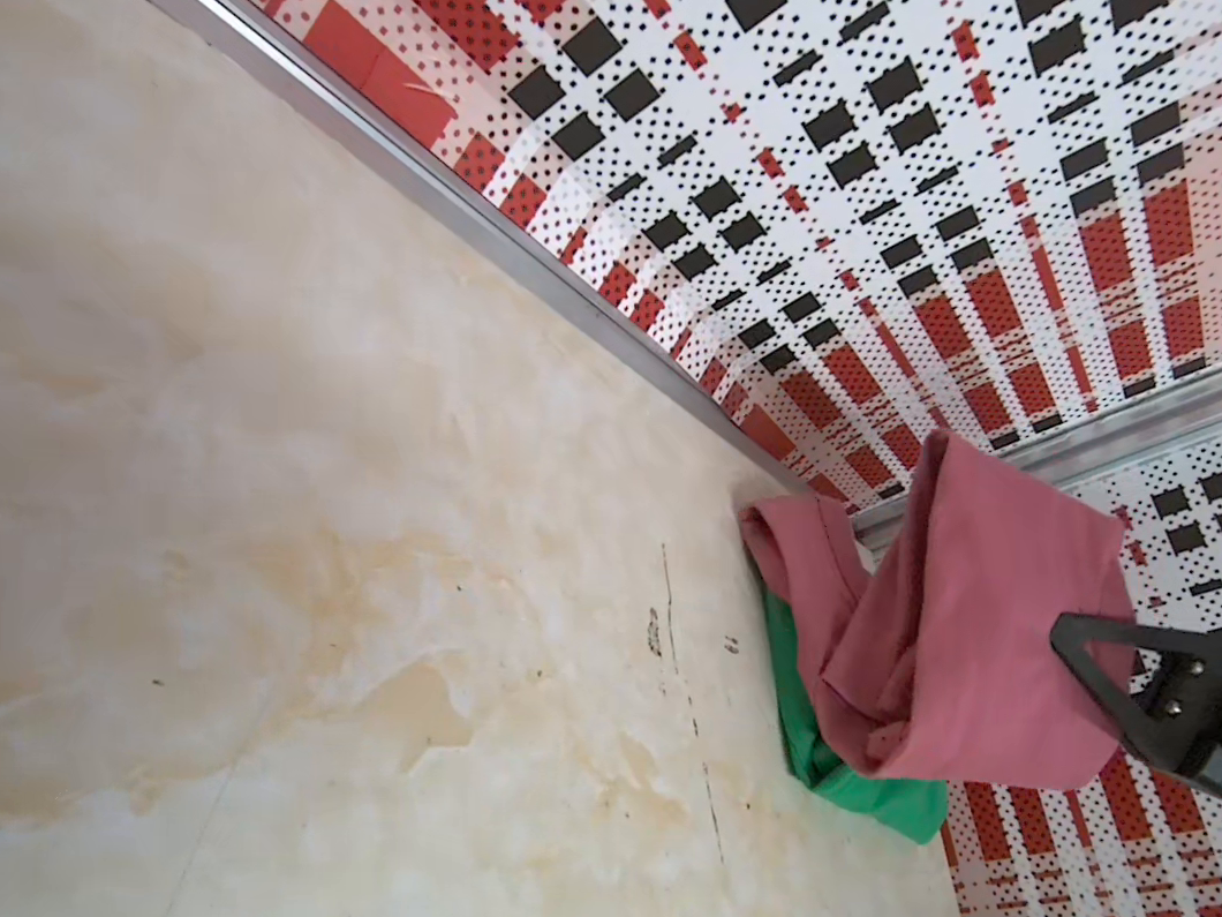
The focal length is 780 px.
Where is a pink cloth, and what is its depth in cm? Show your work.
Pixel: (944, 694)
Opposite edges: (806, 689), (1120, 564)
Size in the image = sqrt((1120 - 806)**2 + (689 - 564)**2) = 338 px
Physical size ~ 17.9 cm
Depth = focal length * physical size / size in the image = 780 * 17.9 / 338 = 41.3 cm
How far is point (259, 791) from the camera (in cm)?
19.4
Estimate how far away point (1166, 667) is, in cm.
39.2
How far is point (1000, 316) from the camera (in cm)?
53.9
